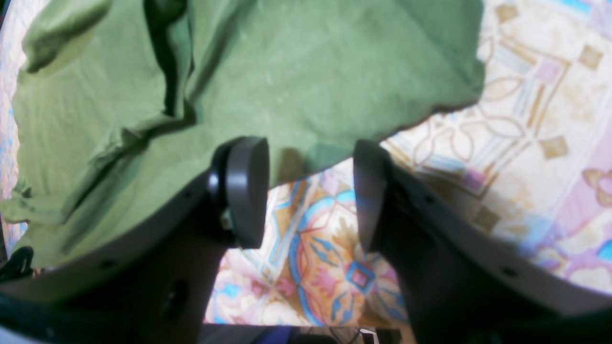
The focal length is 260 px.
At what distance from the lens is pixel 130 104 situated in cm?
19.1

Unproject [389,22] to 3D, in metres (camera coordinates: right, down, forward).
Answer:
(0.037, -0.067, 0.116)

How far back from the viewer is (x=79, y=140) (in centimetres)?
29.0

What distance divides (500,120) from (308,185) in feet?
0.303

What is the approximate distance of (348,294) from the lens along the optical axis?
0.464 ft

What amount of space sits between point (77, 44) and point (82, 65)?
0.079 feet

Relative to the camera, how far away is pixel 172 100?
0.592ft

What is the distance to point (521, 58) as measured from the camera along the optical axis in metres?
0.094

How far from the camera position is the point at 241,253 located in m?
0.186

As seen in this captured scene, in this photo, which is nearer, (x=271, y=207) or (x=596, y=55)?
(x=596, y=55)

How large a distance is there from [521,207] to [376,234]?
5.7 cm

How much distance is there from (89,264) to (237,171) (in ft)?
0.139

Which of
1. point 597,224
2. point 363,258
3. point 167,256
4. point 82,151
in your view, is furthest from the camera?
point 82,151

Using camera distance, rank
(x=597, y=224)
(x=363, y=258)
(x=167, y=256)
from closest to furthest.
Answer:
(x=167, y=256), (x=597, y=224), (x=363, y=258)

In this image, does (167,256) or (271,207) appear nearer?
(167,256)

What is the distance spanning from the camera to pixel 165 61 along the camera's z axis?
6.96 inches

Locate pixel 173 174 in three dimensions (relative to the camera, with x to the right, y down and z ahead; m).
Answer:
(-0.094, 0.001, 0.185)

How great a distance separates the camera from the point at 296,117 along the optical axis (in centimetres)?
14.4

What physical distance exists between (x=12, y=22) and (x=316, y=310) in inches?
24.43

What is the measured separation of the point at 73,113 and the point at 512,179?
0.394 meters

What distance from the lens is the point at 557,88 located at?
0.294ft

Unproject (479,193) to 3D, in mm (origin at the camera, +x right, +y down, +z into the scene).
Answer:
(69, 8, 104)

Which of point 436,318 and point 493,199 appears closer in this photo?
point 436,318
